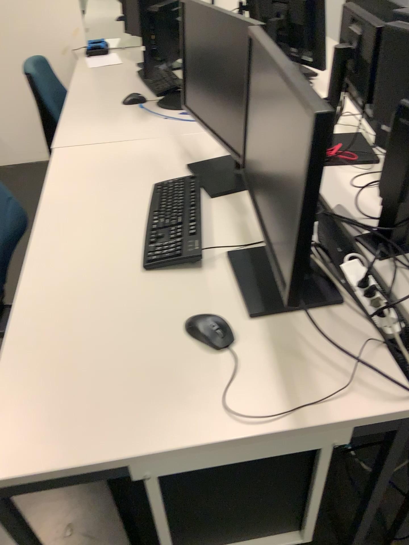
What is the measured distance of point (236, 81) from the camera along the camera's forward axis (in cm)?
118

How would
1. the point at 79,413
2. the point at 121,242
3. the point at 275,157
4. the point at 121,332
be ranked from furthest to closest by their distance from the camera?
the point at 121,242 > the point at 121,332 > the point at 79,413 > the point at 275,157

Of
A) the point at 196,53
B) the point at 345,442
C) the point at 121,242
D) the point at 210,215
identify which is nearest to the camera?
the point at 345,442

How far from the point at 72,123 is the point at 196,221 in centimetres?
116

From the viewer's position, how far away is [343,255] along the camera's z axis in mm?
1177

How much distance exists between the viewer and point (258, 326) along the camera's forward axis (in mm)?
995

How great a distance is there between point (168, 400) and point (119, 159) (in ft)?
3.74

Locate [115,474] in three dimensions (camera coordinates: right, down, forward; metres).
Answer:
(-0.19, 0.45, 0.97)

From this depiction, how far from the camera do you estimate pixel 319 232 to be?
1.30 meters

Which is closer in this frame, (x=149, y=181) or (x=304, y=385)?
(x=304, y=385)

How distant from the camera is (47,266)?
122cm

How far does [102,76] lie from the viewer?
272cm

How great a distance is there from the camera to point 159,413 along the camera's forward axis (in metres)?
0.84

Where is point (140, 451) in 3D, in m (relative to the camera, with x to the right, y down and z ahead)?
(-0.11, 0.31, 0.77)

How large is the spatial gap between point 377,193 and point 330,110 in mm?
891

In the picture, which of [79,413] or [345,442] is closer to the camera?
[79,413]

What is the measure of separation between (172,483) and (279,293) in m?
0.48

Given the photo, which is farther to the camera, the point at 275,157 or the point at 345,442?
the point at 345,442

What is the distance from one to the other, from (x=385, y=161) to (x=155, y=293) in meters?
0.70

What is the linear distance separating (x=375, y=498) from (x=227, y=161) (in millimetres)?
1105

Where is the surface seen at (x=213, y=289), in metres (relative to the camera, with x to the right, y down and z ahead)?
(0.02, 0.06, 1.11)

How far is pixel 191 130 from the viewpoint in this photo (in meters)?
1.95

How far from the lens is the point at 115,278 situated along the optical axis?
1161 millimetres
